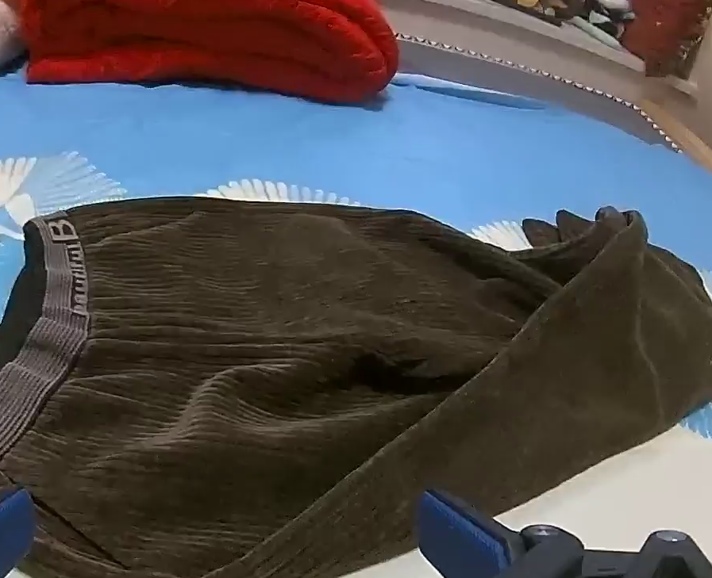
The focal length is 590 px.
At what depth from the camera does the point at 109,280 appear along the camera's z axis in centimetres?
44.3

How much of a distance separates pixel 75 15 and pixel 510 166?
2.205 ft

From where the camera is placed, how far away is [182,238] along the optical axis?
1.665 feet

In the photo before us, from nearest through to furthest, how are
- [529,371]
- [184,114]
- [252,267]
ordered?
[529,371] < [252,267] < [184,114]

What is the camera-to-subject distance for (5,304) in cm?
41.7

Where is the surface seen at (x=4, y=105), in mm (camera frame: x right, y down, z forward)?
(-482, -278, 705)

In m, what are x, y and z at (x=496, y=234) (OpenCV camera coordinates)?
(0.166, -0.065, 0.681)

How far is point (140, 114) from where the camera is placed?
2.407 feet

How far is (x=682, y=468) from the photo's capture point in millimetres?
460

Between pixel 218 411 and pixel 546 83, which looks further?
pixel 546 83

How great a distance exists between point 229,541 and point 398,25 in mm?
1282

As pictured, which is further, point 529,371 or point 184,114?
point 184,114

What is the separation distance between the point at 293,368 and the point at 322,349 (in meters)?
0.027

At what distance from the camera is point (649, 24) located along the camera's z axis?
1358 mm

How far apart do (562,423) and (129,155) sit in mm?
536

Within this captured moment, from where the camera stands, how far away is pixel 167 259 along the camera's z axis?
0.484 meters

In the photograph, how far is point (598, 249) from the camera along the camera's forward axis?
53.7 centimetres

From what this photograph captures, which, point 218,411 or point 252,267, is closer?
point 218,411

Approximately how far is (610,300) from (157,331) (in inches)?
15.25

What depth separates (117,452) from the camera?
315 millimetres

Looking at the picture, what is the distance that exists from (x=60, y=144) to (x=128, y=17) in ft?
0.797

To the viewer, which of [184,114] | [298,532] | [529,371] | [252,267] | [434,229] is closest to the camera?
[298,532]

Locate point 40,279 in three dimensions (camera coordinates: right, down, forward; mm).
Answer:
(-247, -12, 419)
